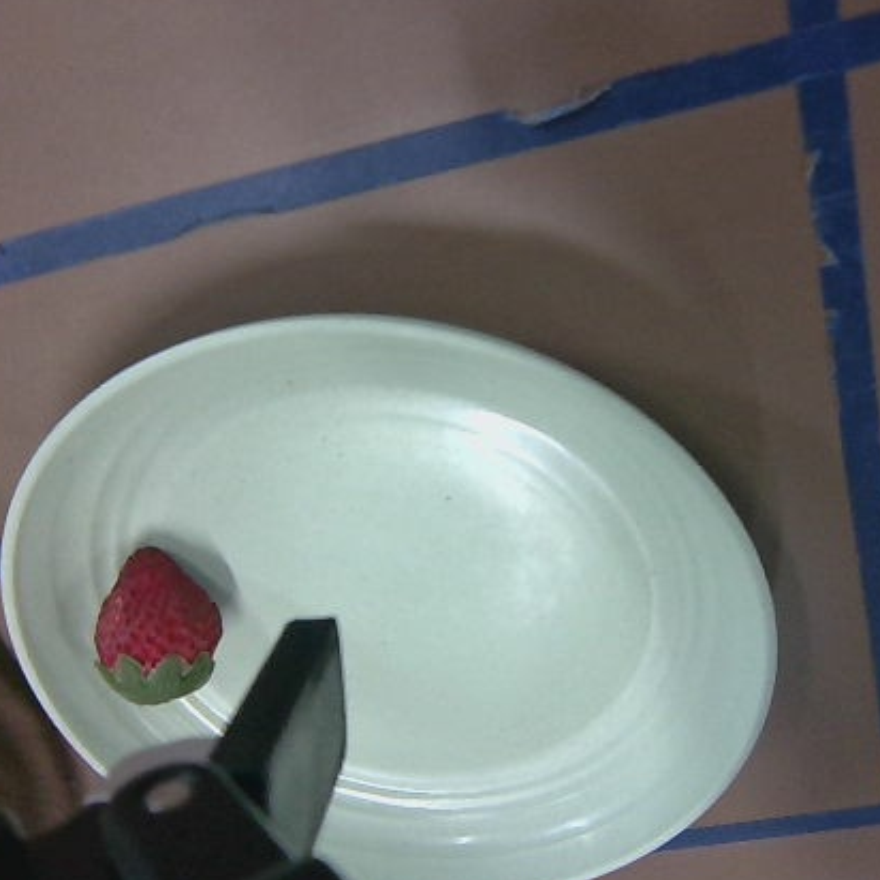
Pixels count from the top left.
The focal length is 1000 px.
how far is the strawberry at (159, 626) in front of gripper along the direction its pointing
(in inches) 3.4 inches
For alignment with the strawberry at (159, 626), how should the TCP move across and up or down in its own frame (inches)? Left by 4.6 inches; down by 1.6 inches
